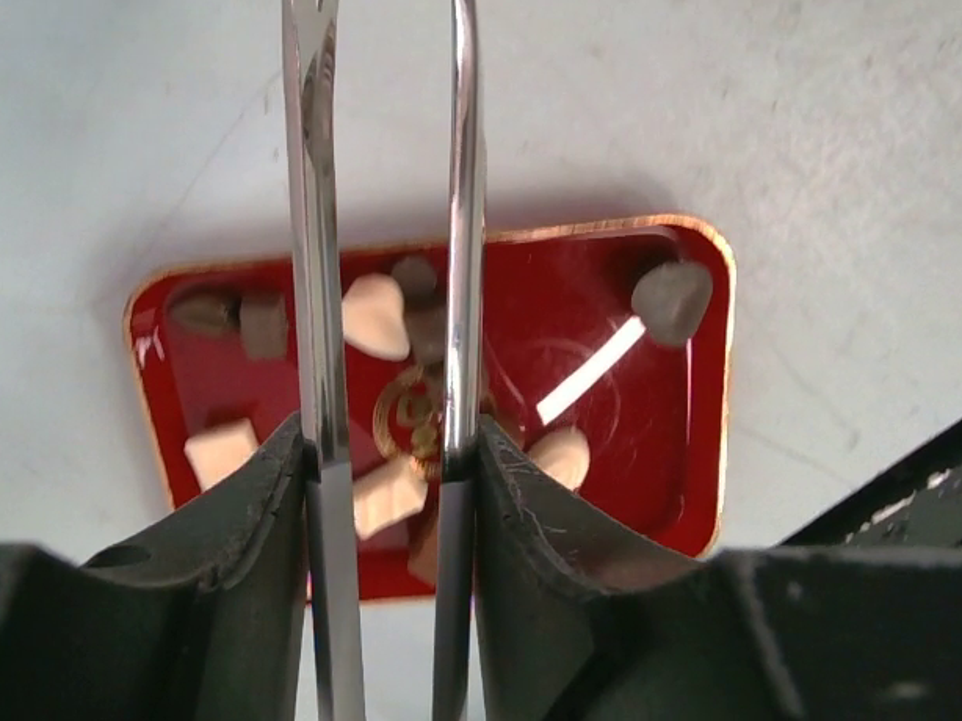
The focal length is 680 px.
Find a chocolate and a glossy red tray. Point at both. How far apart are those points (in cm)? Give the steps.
Chocolate: pixel (264, 322), depth ≈ 26.4 cm
Glossy red tray: pixel (563, 270), depth ≈ 27.6 cm
Gap in the image plane ≈ 12.2 cm
Depth gap = 27.6 − 26.4 = 1.2 cm
Total distance = √(gap in the image plane² + depth gap²) = √(12.2² + 1.2²) = 12.3 cm
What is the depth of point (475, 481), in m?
0.12
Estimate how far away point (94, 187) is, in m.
0.27
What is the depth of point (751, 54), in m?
0.25
